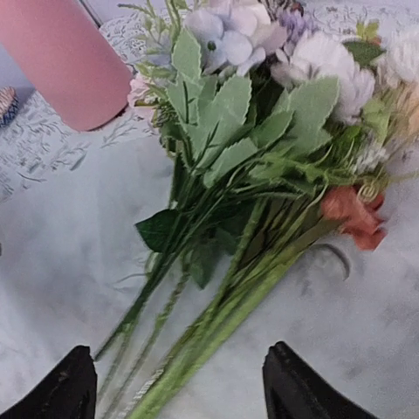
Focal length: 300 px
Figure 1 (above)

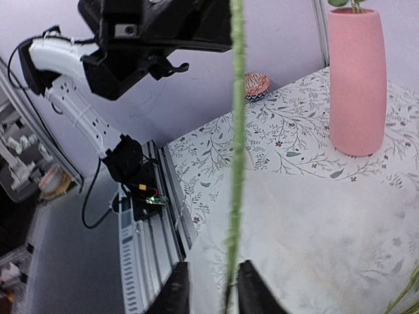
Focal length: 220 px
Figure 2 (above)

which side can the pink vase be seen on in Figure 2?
right

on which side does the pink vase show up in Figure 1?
left

